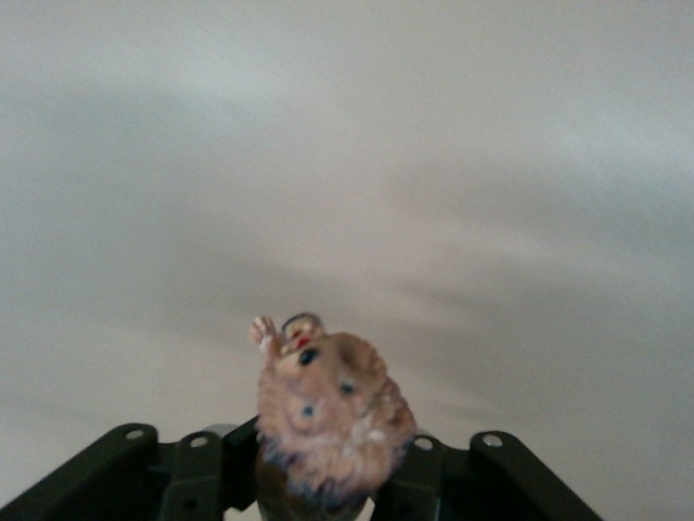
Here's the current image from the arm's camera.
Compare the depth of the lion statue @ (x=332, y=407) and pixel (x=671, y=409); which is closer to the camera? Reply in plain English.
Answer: The lion statue @ (x=332, y=407).
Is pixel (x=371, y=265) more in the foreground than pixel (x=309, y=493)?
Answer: No
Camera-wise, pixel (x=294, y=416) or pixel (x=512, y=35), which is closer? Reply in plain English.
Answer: Pixel (x=294, y=416) is nearer.
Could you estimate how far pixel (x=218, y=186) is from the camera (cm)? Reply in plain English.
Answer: I'd say 23.7 centimetres.
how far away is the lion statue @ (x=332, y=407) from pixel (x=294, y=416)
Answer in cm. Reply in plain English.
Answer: Estimated: 1.0 centimetres.
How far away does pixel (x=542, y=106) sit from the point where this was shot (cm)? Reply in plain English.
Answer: It's 20.1 centimetres away.
